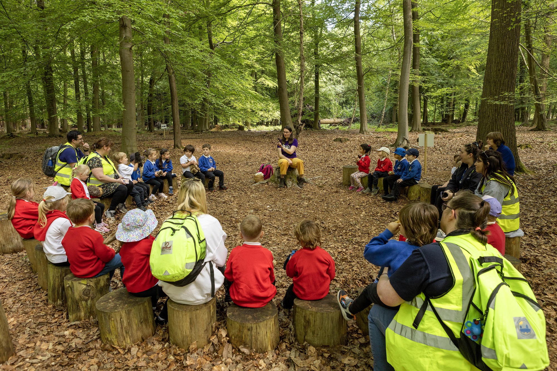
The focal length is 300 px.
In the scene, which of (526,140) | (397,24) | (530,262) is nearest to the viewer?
(530,262)

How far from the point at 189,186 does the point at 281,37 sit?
11.7 metres

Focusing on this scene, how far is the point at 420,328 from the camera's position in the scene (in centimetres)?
169

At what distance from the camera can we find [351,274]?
3.94 meters

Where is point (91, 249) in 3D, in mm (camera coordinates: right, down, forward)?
(-1922, 656, 3070)

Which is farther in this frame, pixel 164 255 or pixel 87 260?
pixel 87 260

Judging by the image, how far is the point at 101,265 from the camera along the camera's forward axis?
3188 millimetres

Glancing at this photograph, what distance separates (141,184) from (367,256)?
5.57 metres

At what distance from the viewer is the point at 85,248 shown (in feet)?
9.97

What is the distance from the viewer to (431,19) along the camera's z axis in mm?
12852

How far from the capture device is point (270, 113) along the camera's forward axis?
2105 centimetres

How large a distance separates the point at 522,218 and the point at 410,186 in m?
1.99

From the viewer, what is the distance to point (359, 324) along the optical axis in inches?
113

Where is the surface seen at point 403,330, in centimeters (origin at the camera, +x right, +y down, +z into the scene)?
(74, 86, 177)

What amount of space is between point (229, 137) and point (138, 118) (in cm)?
1175

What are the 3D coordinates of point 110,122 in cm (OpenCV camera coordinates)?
(-1272, -473, 2253)

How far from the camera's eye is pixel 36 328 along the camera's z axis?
3.05m

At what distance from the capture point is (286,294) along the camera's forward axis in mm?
3168

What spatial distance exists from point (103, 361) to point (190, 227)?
1.38m

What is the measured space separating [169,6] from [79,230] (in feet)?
22.5

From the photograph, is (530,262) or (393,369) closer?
(393,369)

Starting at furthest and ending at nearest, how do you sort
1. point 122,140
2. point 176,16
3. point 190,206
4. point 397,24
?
point 397,24 → point 122,140 → point 176,16 → point 190,206

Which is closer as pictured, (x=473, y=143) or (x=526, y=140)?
(x=473, y=143)
